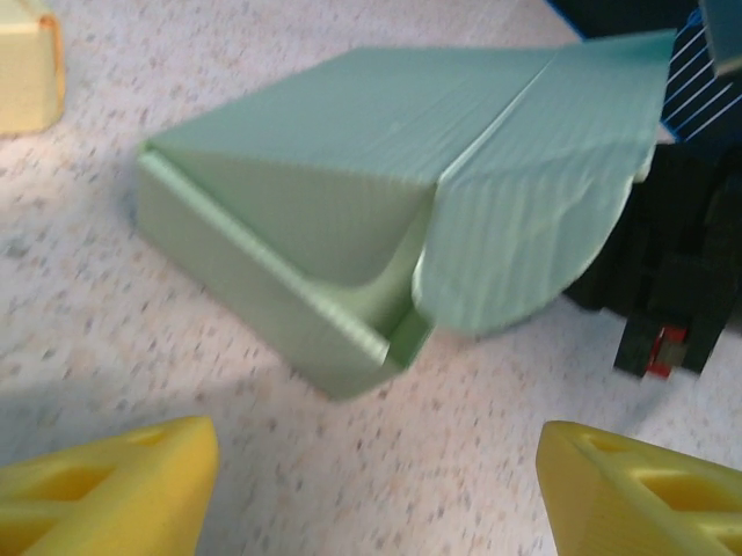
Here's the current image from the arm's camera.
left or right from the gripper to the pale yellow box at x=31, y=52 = Left
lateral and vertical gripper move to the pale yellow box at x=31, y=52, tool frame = Left: 11.8 cm / up: 7.2 cm
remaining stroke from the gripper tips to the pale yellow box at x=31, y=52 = 10.0 cm
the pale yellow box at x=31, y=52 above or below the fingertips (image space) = Above
